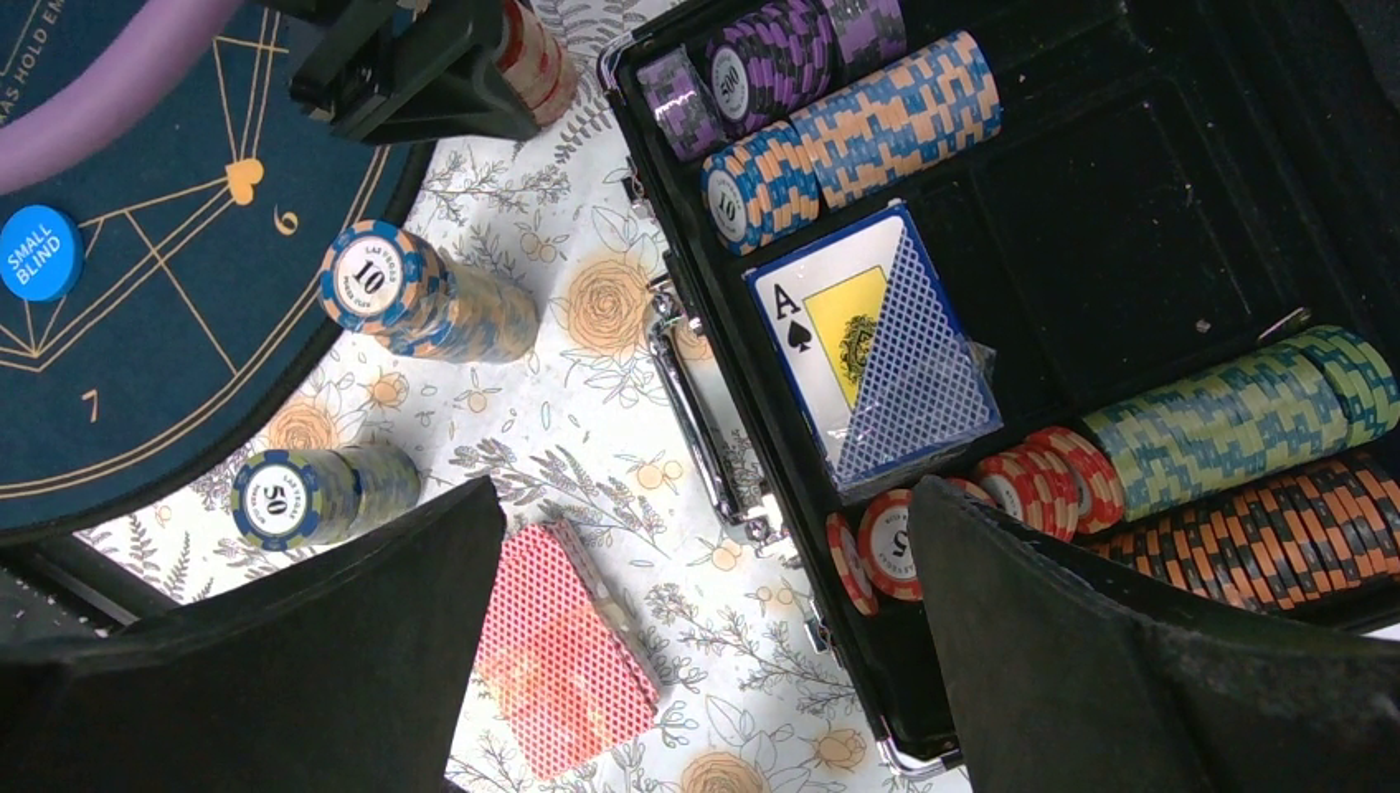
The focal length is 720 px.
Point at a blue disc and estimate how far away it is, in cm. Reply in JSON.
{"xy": [42, 240], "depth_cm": 37.0}
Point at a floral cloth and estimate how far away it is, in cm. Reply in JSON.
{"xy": [557, 425], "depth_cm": 32.3}
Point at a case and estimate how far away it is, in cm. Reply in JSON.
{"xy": [1169, 218], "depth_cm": 26.2}
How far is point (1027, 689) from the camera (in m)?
0.094
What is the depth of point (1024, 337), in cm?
26.7
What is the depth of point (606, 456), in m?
0.318
